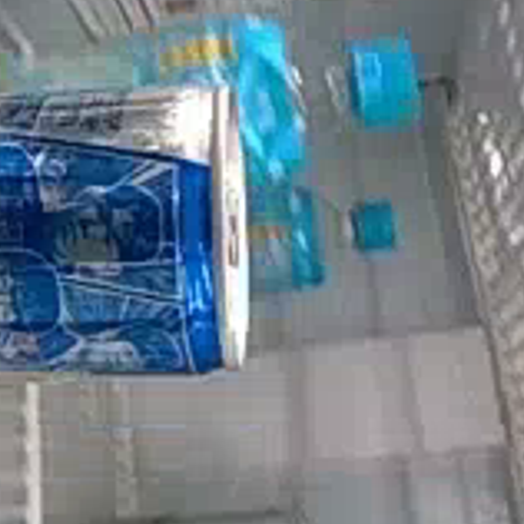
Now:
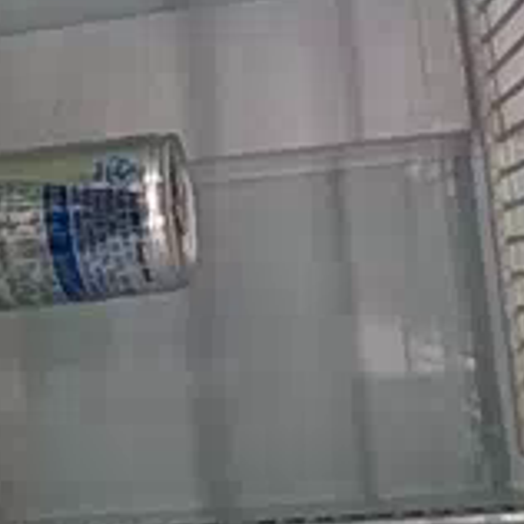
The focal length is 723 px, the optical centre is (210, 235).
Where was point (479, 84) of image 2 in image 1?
[510, 412]
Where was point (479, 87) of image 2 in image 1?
[511, 414]
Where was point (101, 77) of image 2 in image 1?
[223, 399]
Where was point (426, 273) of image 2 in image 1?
out of view
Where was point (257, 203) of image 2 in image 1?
[343, 499]
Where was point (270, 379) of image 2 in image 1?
out of view
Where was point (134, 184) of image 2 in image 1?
out of view
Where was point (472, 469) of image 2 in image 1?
out of view
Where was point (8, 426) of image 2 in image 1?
out of view
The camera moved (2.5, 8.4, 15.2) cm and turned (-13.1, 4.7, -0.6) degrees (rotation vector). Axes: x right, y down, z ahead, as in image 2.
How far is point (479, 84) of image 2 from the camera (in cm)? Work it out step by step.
Same point in image 1: (510, 412)
Lens distortion: small
Without the rotation = (510, 412) rotated by (13.1, -4.7, 0.6) degrees = (434, 243)
Disparity in y = 243 − 84 = 159 px
Pixels from centre = 243 − 235 = 8 px
Depth = (focal length × move down − pixels from centre × move ahead) ÷ disparity = (723 × 8.4 − 8 × 15.2) ÷ 159 = (6073.2 − 121.6) ÷ 159 = 5951.6 ÷ 159 = 37.4 cm
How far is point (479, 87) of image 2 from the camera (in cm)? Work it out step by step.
Same point in image 1: (511, 414)
Lens distortion: small
Without the rotation = (511, 414) rotated by (13.1, -4.7, 0.6) degrees = (435, 245)
Disparity in y = 245 − 87 = 158 px
Pixels from centre = 245 − 235 = 10 px
Depth = (focal length × move down − pixels from centre × move ahead) ÷ disparity = (723 × 8.4 − 10 × 15.2) ÷ 158 = (6073.2 − 152) ÷ 158 = 5921.2 ÷ 158 = 37.5 cm
